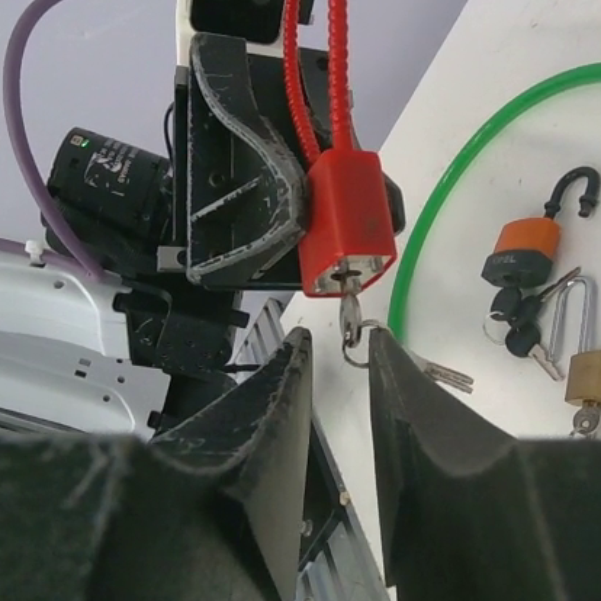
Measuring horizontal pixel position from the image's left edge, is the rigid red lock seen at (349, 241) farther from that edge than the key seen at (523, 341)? no
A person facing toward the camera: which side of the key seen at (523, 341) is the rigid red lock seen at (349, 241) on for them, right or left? right
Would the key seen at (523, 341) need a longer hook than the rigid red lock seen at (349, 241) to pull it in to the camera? yes
